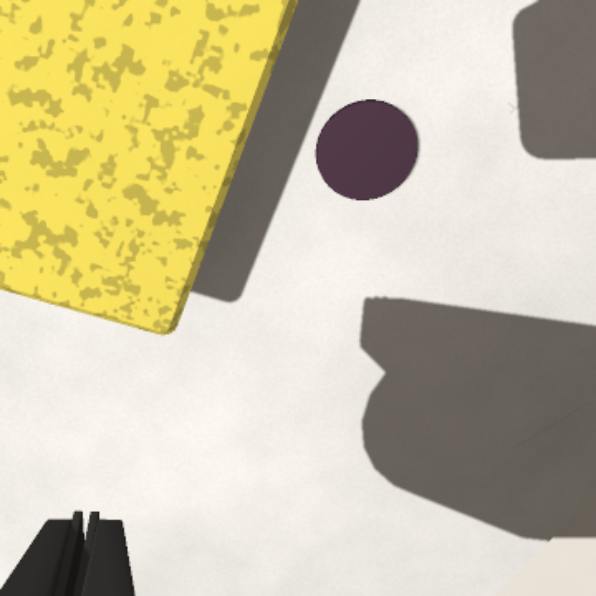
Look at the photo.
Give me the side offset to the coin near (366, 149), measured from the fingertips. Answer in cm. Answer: Right 5.3 centimeters
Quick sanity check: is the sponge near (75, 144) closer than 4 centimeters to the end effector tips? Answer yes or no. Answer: No
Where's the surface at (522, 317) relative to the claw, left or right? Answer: Right
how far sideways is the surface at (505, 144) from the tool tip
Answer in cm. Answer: Right 8.8 centimeters
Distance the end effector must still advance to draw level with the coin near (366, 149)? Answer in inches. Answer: 4.5 inches
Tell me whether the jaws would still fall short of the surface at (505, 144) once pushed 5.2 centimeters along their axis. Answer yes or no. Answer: Yes
